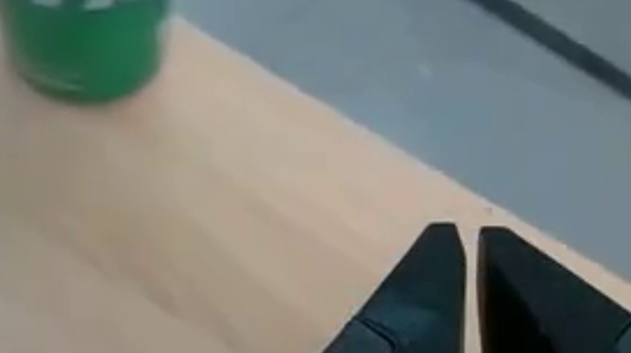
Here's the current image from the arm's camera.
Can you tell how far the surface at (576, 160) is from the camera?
~159.8 cm
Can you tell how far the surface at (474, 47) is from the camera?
~168.4 cm
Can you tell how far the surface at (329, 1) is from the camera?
~166.9 cm
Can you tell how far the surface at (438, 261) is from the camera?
~9.0 cm
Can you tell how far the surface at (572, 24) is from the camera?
~176.9 cm
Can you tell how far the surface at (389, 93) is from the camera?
~159.0 cm
